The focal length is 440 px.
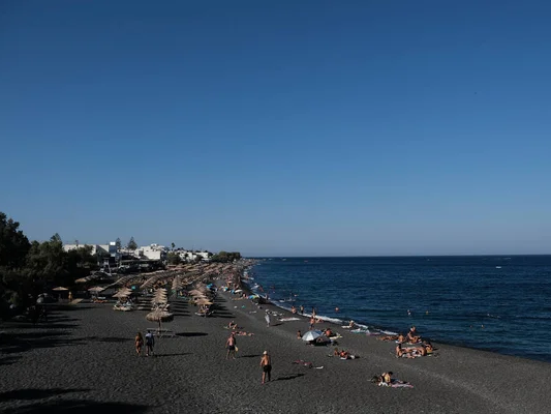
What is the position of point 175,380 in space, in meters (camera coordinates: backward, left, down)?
(-17.91, 4.04, 7.00)

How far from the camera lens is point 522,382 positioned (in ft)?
64.3

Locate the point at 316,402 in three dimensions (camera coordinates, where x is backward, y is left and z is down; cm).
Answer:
(-1576, -149, 699)

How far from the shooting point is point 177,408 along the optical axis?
14.6 metres

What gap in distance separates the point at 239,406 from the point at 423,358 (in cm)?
1321

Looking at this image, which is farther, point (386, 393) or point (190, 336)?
point (190, 336)

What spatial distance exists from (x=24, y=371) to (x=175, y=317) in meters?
19.8

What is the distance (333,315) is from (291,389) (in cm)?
2932

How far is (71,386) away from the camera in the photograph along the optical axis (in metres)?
16.4

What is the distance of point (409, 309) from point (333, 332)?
1912 centimetres

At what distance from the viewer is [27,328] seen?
2795cm

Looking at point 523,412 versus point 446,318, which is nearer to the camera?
point 523,412

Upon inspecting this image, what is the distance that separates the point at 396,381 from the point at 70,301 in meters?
34.6

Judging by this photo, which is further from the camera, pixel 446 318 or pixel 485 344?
pixel 446 318

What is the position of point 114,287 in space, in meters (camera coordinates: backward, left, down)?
(-63.08, 22.81, 11.38)

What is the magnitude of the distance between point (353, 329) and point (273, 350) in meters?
11.0

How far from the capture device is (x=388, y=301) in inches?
2229

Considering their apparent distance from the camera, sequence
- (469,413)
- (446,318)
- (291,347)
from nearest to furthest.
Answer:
(469,413) → (291,347) → (446,318)

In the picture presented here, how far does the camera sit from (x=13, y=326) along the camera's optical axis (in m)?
28.6

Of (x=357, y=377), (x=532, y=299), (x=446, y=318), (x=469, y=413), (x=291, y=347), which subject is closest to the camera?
(x=469, y=413)

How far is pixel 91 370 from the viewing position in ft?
61.5

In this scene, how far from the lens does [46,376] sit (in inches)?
691

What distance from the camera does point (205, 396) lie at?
15.9m
